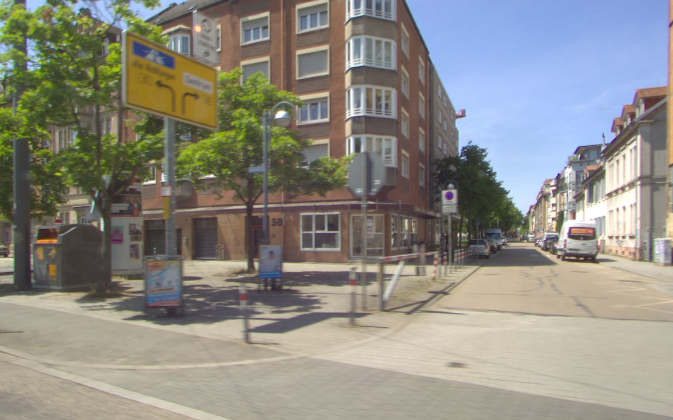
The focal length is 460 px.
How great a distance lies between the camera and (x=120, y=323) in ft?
25.7

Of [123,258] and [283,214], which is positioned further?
[283,214]

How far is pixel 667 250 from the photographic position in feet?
76.5

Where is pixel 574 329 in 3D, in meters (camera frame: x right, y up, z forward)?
(4.01, -1.95, 7.84)

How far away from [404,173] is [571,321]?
24450 millimetres

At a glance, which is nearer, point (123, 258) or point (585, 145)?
point (123, 258)

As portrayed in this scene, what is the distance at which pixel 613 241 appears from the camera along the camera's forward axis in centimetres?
3756

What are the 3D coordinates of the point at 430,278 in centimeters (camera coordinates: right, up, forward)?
(341, -243, 1671)

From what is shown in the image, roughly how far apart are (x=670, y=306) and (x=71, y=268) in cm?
1451

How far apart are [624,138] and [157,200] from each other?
110 ft

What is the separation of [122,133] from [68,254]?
3474 millimetres

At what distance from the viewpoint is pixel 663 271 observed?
68.6ft

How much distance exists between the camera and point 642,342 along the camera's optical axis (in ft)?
22.0

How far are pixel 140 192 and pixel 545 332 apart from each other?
1354 cm

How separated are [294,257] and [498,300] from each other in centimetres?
1786

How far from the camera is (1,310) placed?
29.0ft

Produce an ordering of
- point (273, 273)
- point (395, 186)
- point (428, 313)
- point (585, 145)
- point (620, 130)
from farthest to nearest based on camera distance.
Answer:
point (585, 145)
point (620, 130)
point (395, 186)
point (273, 273)
point (428, 313)

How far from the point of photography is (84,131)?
34.8 ft

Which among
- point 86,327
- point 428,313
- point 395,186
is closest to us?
point 86,327

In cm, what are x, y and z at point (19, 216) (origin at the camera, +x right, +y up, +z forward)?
(-888, -18, 1228)

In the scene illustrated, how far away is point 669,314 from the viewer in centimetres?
923

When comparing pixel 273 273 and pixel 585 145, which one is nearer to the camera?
pixel 273 273

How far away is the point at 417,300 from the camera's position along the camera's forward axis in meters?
11.0
